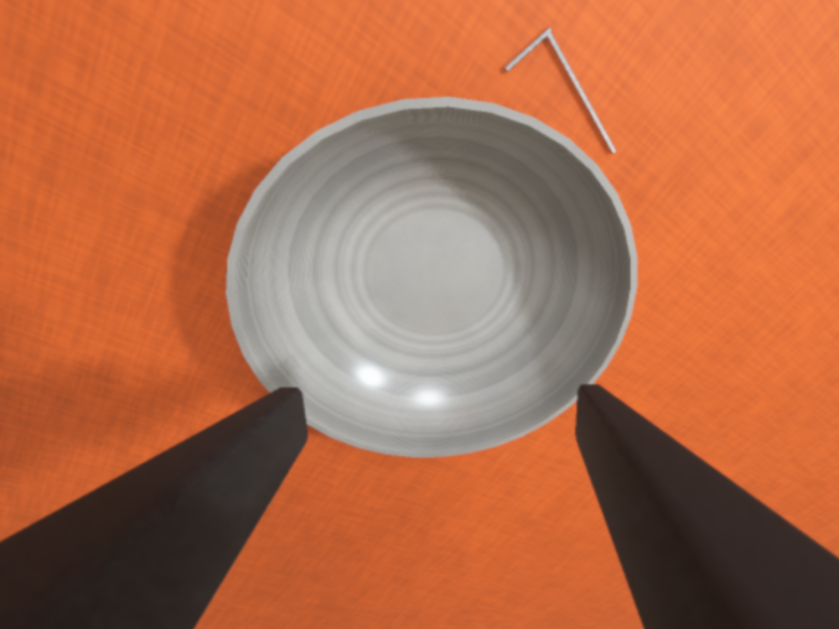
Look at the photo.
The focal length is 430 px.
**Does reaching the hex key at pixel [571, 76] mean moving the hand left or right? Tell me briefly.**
Right, as far as I can tell.

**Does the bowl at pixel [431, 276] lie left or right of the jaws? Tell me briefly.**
Left, I think.

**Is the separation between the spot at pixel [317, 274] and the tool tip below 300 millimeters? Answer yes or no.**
Yes

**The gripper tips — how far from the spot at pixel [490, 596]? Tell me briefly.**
419 millimeters in a straight line.

